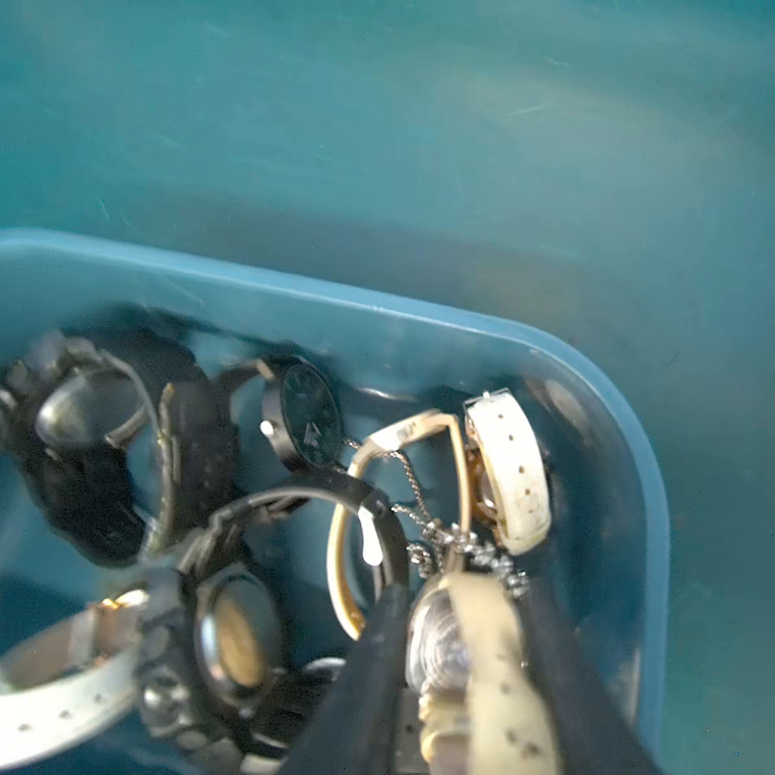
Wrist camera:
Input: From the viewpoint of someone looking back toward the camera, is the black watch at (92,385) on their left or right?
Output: right
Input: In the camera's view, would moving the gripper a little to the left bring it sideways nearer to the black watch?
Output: yes
